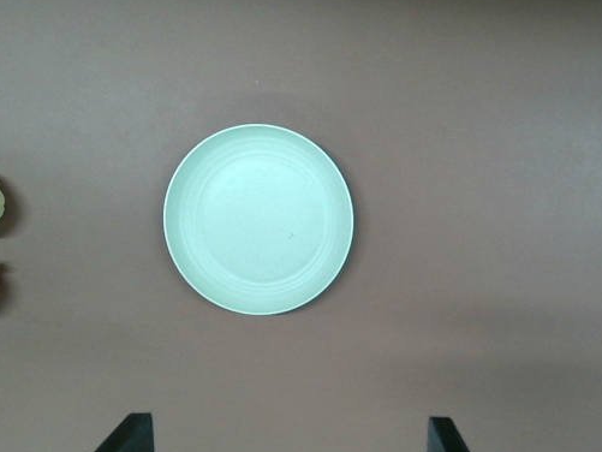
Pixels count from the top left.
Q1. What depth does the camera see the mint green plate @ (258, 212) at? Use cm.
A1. I'd estimate 57.4cm.

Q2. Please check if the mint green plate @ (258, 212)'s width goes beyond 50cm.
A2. no

